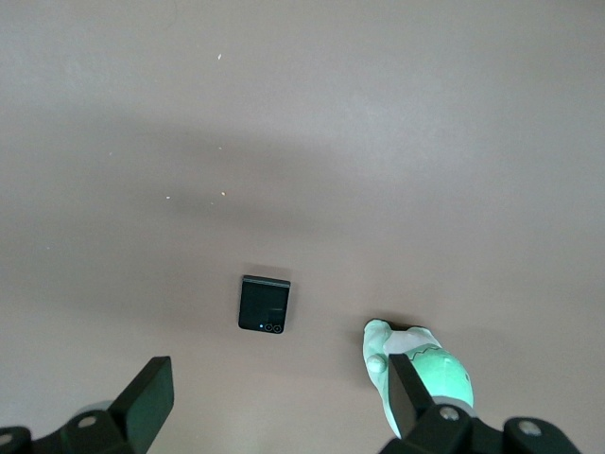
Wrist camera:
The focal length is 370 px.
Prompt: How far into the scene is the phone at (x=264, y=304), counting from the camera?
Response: About 0.549m.

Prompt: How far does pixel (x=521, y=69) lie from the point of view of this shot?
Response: Maybe 0.472m.

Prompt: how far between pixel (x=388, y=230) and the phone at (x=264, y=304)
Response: 0.213m

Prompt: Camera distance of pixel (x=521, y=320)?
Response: The camera is 0.558m from pixel (x=521, y=320).

